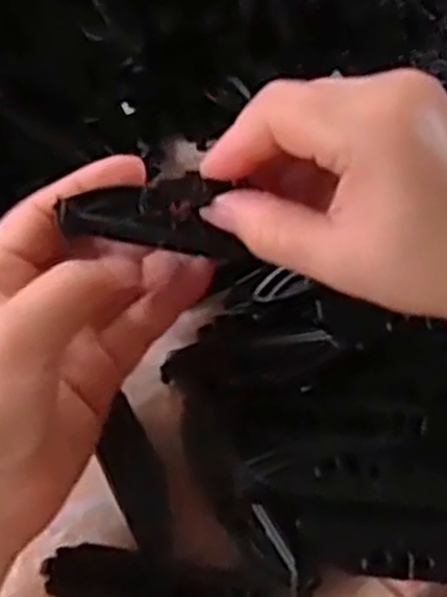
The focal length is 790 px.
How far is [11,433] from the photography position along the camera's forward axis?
0.814ft

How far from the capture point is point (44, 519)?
0.27 meters

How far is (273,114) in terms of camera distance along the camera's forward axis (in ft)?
0.79

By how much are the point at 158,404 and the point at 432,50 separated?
200mm

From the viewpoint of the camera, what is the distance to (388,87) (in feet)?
0.76

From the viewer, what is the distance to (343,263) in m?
0.25

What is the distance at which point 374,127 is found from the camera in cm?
22.8

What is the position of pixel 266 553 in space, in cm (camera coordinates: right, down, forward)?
(1.6, 8.8, 28.9)

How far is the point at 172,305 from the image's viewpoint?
288 millimetres

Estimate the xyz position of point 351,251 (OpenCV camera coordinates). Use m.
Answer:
(0.040, -0.015, 0.244)

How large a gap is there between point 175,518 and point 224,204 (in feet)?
0.39

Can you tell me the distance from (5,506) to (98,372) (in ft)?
0.17

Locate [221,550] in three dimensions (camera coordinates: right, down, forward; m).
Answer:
(0.001, 0.089, 0.298)

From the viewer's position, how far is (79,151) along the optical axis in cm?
35.6

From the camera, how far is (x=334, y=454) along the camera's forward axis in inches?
11.20

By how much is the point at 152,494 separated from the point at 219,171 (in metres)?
0.12

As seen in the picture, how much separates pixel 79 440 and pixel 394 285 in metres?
0.12

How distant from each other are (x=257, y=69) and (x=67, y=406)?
0.576ft
